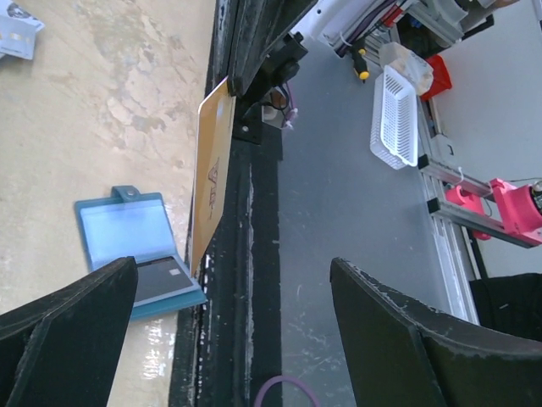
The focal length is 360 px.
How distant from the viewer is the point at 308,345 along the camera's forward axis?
0.49 meters

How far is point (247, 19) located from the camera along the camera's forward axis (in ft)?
0.46

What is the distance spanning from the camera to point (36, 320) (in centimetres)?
8.1

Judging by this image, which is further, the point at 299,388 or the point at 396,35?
the point at 396,35

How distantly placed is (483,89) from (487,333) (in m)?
3.15

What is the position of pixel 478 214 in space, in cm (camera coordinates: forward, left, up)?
(86.3, -47.7, -2.5)

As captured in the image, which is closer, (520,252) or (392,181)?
(392,181)

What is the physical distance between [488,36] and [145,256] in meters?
3.25

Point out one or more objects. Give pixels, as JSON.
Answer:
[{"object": "upright orange card", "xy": [212, 178]}]

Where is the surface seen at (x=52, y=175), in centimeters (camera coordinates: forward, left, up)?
(39.3, 24.5, 3.2)

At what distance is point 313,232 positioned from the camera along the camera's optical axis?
0.58 m

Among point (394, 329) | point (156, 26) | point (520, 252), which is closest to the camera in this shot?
point (394, 329)

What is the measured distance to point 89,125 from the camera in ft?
1.45

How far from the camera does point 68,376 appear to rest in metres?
0.09

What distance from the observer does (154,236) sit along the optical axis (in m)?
0.42

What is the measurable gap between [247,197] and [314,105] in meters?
0.29

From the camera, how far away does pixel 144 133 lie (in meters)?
0.48

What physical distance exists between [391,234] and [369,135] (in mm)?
227
